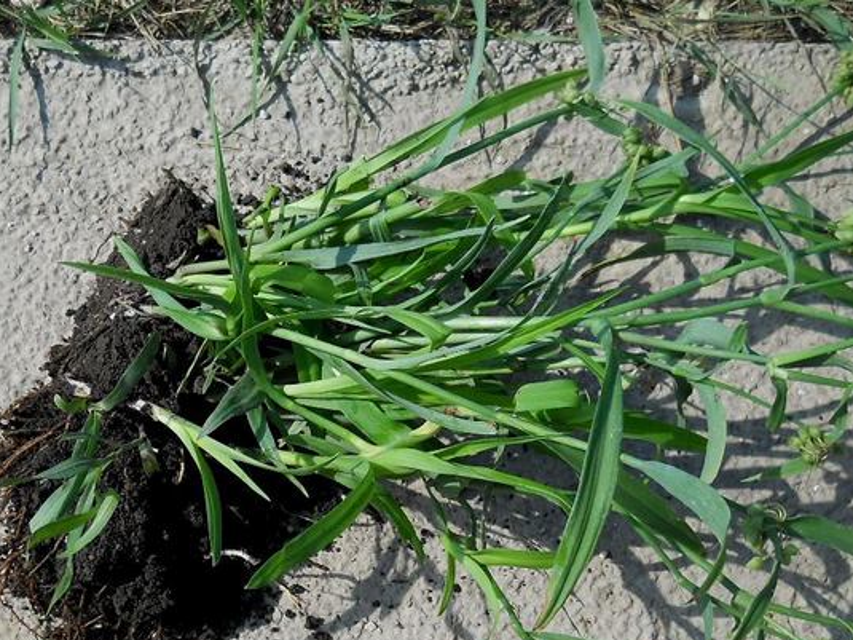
### i need the depth for the green leaf at (590, 487)
A. 33.5 cm
B. 71.3 cm
B

### Along the viewing direction, how far away is the point at (209, 605)?
A. 97.1 cm
B. 187.0 cm
A

### What distance separates the clump of soil at (155, 508) from the camera?
A. 154.5 cm
B. 93.0 cm
B

### Depth of the point at (75, 246) from the viewer?
A. 100.4 cm
B. 142.2 cm
A

### How far from the camera would you say the point at (850, 48) is?
A. 9.8 cm
B. 21.3 cm
C. 100.9 cm
D. 46.4 cm
C

### What's the depth to the point at (531, 532)?
A. 49.5 cm
B. 99.8 cm
B

### Tell me the distance between the green leaf at (590, 487) and the clump of soil at (155, 508).
A. 46.6 cm
B. 31.6 cm
B

